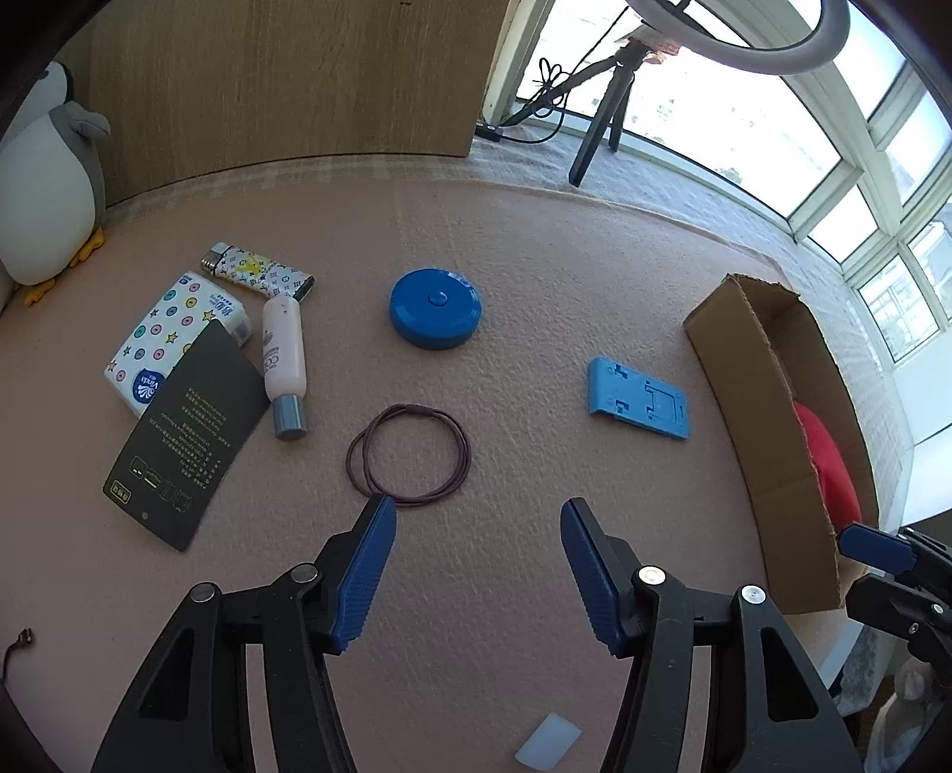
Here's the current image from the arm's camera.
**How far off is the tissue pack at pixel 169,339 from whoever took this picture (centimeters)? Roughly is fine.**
Maybe 12 cm.

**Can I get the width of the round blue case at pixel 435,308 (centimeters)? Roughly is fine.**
I'd estimate 5 cm.

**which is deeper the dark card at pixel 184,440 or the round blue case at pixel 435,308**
The round blue case is more distant.

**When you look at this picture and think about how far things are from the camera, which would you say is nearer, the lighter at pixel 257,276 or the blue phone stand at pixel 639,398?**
The lighter is nearer.

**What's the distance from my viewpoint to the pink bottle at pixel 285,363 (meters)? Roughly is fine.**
Its depth is about 0.15 m.

